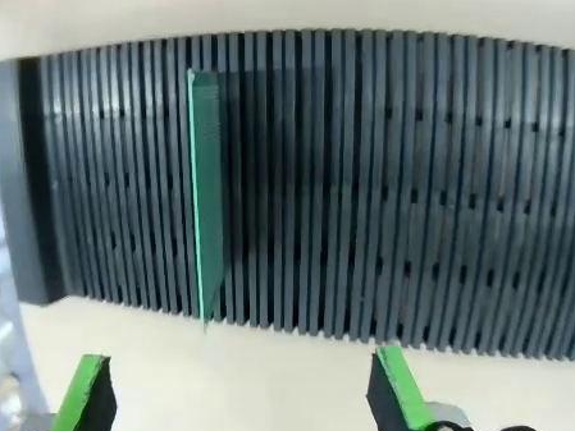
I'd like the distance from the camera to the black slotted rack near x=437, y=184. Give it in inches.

approximately 9.4 in

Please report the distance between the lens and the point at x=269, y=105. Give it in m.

approximately 0.253 m

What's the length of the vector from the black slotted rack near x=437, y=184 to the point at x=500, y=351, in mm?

approximately 113 mm

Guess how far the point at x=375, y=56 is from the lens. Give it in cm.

approximately 23.2 cm

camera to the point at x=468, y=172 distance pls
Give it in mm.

approximately 234 mm

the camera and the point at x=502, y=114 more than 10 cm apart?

yes

